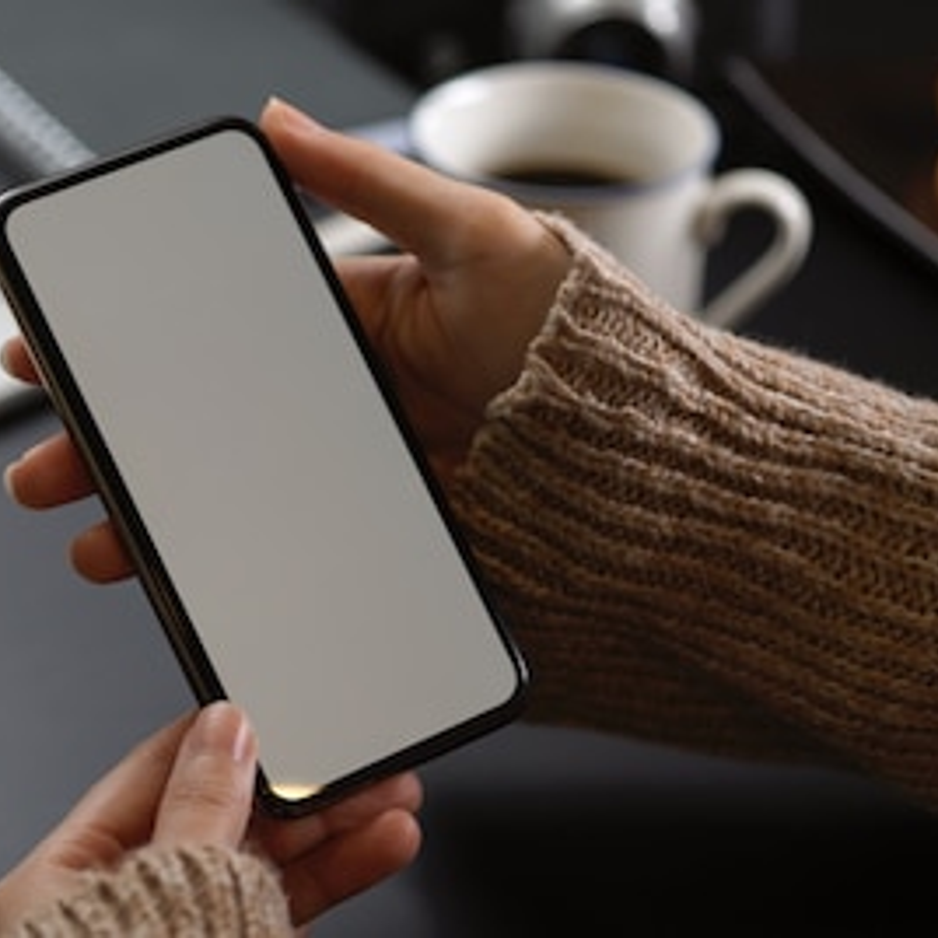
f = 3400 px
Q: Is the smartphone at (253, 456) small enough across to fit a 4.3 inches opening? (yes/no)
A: yes
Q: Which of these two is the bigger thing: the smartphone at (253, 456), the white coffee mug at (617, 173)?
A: The smartphone is bigger.
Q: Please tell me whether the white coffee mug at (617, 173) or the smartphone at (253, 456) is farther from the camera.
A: It's the white coffee mug.
